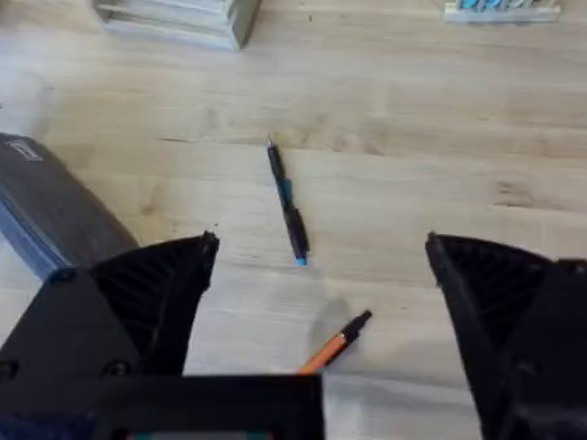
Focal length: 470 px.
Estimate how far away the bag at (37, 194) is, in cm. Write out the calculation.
Real size ~ 8.7 cm
Endpoints: (0, 229), (66, 168)
Apparent size = sqrt((66 - 0)**2 + (229 - 168)**2) = 90 px
Depth = focal length * real size / apparent size = 470 * 8.7 / 90 = 45.4 cm
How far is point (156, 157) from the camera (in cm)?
53.4
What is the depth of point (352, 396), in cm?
44.3
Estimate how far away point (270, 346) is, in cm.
46.2
